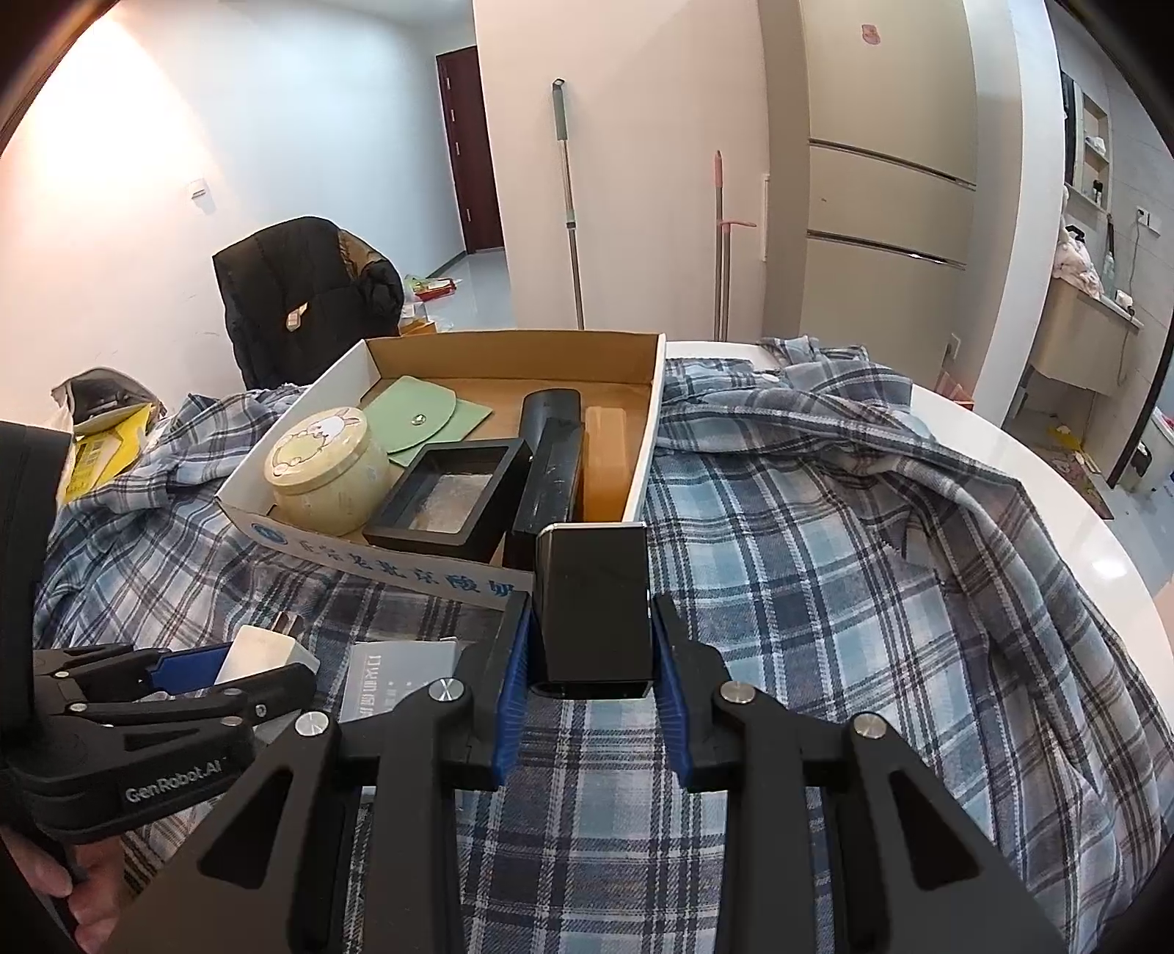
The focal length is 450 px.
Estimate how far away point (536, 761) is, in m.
0.141
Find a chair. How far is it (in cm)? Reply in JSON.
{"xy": [309, 294], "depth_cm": 113.2}
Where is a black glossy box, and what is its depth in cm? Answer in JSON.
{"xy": [593, 610], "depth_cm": 10.3}
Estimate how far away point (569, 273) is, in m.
1.512
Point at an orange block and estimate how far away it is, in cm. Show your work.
Location: (604, 459)
Opposite edges: (584, 463), (632, 464)
Span in pixels = sqrt((632 - 584)^2 + (464 - 463)^2) = 48 px
Real span ≈ 2.1 cm
Distance = focal length * real span / span in pixels = 450 * 2.1 / 48 = 19.7 cm
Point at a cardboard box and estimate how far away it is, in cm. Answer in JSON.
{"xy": [645, 456], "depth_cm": 19.3}
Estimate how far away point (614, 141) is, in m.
1.165
